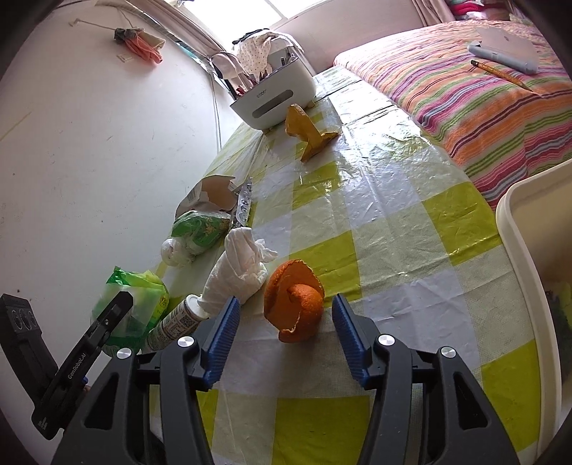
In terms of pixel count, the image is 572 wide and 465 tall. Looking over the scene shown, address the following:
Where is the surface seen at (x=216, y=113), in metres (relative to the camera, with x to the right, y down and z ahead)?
(-0.449, -0.833, 1.185)

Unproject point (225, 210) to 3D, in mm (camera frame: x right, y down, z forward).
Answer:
(-89, -48, 312)

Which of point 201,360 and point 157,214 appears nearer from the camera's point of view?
point 201,360

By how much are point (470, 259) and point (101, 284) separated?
76.8cm

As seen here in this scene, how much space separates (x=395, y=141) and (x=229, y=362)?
0.843 feet

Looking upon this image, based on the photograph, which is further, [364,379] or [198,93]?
[198,93]

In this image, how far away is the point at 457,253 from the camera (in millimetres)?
97

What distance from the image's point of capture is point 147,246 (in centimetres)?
65.2

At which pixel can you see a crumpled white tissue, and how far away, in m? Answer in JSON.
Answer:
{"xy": [236, 275], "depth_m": 0.162}

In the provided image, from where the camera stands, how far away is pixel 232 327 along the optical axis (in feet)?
0.347

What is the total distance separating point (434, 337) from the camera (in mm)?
82

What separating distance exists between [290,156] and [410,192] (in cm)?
21.5

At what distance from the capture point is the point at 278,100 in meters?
0.425

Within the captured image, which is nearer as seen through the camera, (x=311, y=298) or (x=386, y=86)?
(x=311, y=298)

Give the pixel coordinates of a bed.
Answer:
(464, 89)

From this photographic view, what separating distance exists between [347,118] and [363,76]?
36.9 centimetres

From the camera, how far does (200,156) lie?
0.988m

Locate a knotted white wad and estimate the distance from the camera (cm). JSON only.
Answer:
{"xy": [173, 252], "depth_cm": 28.5}

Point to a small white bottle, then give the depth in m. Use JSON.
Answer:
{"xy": [171, 326], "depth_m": 0.187}

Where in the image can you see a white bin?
(528, 222)

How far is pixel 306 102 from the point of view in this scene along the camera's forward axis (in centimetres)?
43.2

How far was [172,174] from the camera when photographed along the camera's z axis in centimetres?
82.1
